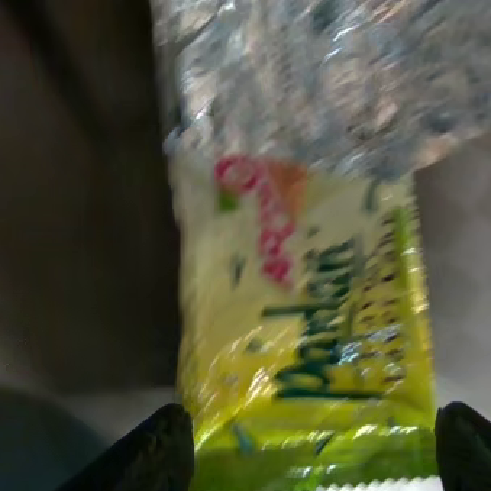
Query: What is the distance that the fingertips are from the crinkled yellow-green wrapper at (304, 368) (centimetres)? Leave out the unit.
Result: 1.2
